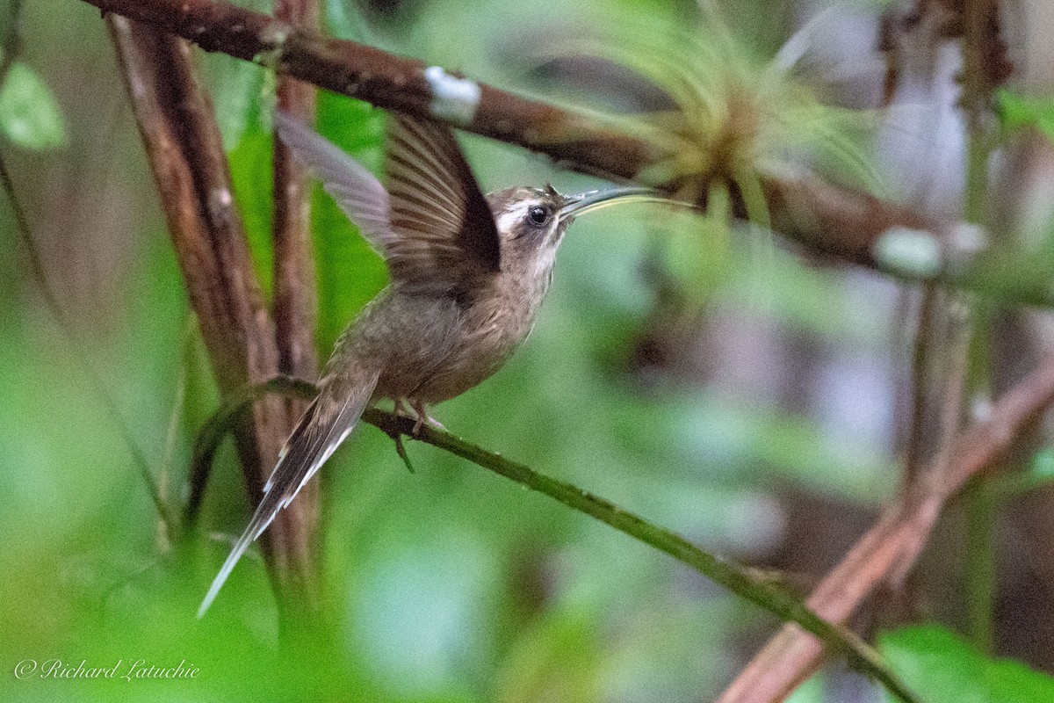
sensor-to-hummingbird distance (inches):
16.2
